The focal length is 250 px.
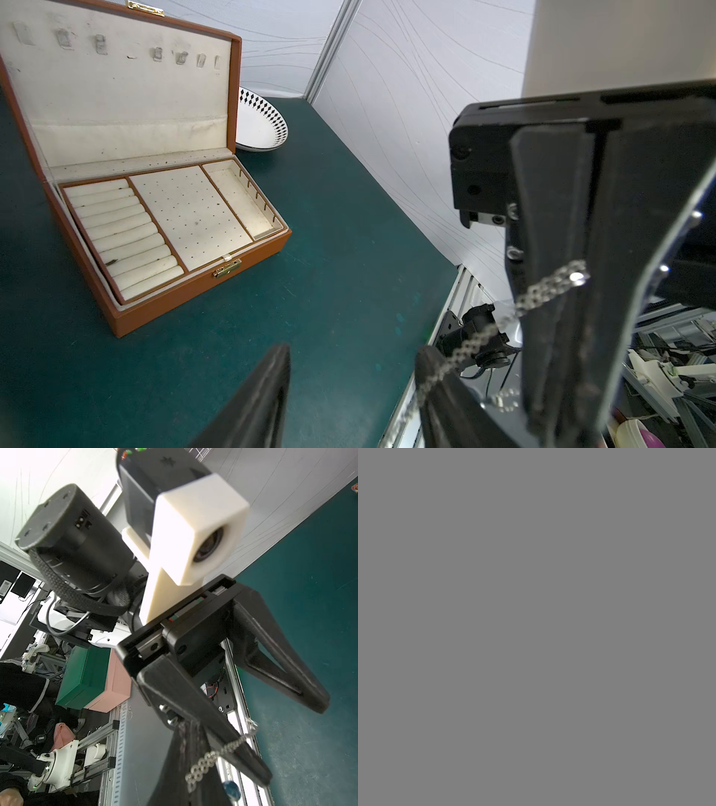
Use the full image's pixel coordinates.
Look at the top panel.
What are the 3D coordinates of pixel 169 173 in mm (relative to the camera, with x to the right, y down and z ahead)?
(-261, -58, 354)

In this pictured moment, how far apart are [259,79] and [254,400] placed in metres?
0.782

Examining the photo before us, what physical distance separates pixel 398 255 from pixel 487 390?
310 millimetres

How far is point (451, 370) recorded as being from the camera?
0.077 meters

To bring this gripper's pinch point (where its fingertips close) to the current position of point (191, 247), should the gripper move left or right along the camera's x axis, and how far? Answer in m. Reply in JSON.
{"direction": "left", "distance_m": 0.203}

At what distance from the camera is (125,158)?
33.5cm

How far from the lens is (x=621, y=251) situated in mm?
68

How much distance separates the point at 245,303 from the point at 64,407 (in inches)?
7.05

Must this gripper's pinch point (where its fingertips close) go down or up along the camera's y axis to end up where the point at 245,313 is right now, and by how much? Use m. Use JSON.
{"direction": "down", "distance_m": 0.079}

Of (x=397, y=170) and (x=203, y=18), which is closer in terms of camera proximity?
(x=203, y=18)

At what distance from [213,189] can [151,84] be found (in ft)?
0.456

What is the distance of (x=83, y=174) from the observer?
11.63 inches

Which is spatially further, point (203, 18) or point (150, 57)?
point (203, 18)

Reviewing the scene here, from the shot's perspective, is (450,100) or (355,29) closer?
(450,100)

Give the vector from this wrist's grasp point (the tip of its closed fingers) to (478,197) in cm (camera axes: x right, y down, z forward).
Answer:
(6.2, -5.9, 3.0)

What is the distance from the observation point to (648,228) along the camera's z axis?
0.065 metres

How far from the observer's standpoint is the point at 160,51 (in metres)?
0.299

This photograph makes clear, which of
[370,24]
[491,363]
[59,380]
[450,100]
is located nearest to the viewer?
[59,380]

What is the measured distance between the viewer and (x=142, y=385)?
0.264 metres

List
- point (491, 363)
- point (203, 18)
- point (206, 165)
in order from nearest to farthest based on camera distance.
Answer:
point (206, 165) → point (491, 363) → point (203, 18)

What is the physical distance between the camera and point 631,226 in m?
0.067

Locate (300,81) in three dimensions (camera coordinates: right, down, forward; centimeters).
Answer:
(-17.2, -40.9, 81.1)

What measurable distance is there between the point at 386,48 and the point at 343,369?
738 mm

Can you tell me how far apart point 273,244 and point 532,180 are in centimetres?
37.2

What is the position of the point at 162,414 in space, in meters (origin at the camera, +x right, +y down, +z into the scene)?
(-0.199, 0.191, 0.259)

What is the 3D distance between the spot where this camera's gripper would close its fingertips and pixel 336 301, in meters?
0.370

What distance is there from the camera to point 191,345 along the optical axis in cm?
30.4
